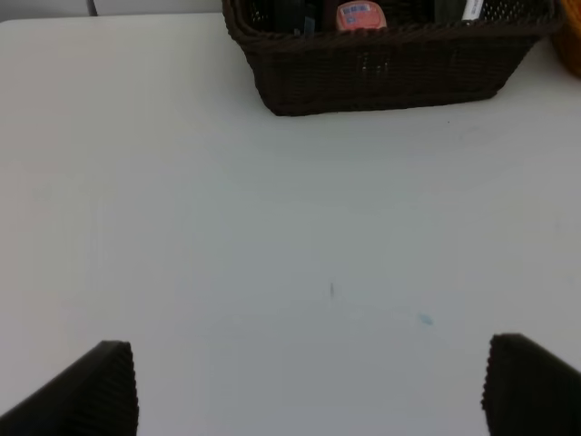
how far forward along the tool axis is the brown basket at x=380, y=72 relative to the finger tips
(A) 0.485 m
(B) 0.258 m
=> B
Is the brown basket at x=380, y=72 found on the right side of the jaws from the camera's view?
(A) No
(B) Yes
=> B
